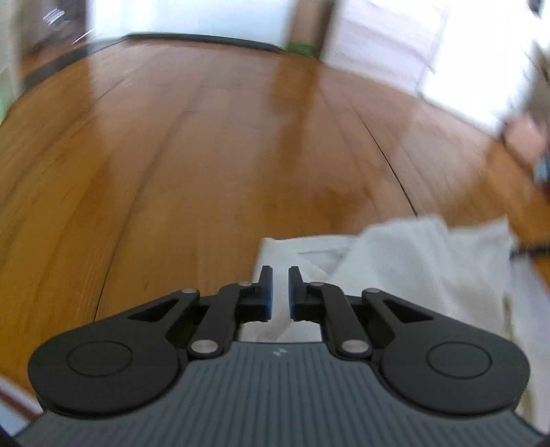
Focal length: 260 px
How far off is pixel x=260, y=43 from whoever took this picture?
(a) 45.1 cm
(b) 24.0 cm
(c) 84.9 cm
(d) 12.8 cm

(c) 84.9 cm

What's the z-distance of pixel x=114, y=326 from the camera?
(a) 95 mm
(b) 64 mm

(b) 64 mm

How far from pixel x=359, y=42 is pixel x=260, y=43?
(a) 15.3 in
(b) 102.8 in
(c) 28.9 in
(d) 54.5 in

(a) 15.3 in

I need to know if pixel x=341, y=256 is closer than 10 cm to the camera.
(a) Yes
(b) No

(b) No

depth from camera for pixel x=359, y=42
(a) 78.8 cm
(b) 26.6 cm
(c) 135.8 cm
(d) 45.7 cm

(a) 78.8 cm

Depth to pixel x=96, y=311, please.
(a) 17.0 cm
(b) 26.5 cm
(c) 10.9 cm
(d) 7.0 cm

(a) 17.0 cm

